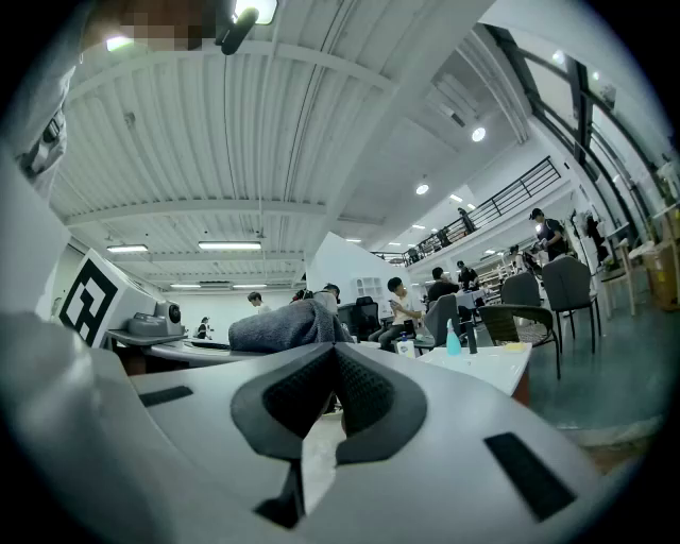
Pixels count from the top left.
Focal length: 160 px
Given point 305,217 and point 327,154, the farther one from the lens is point 305,217.
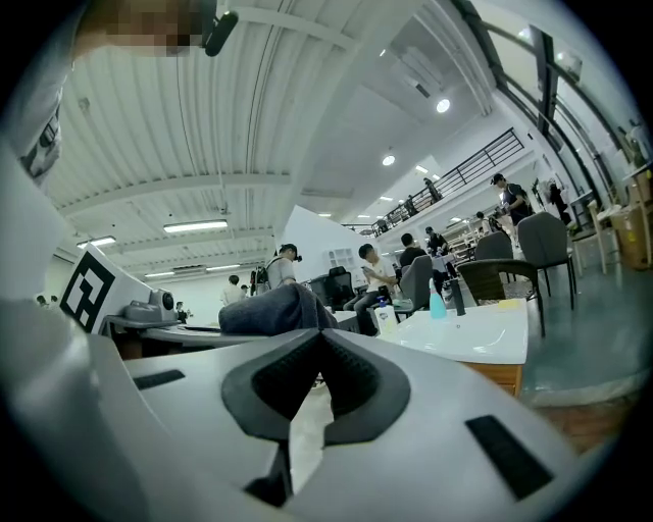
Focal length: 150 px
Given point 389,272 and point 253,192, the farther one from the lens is point 253,192.
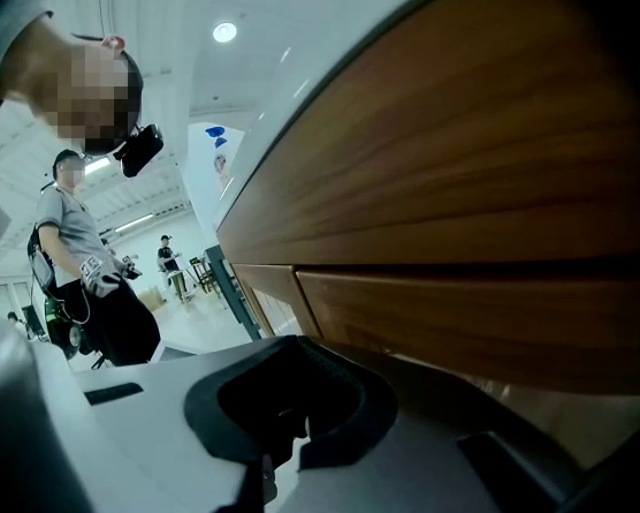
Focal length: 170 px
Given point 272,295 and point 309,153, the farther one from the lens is point 272,295.
